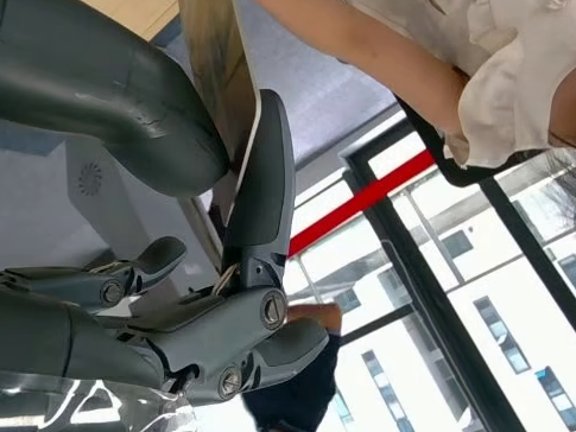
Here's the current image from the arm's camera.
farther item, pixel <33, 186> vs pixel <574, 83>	pixel <33, 186>
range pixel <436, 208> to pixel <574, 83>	301 centimetres
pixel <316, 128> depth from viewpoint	324 centimetres
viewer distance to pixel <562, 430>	312 centimetres
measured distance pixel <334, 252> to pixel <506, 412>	150 centimetres
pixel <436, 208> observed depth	365 centimetres
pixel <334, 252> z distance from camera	396 centimetres
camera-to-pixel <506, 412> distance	317 centimetres
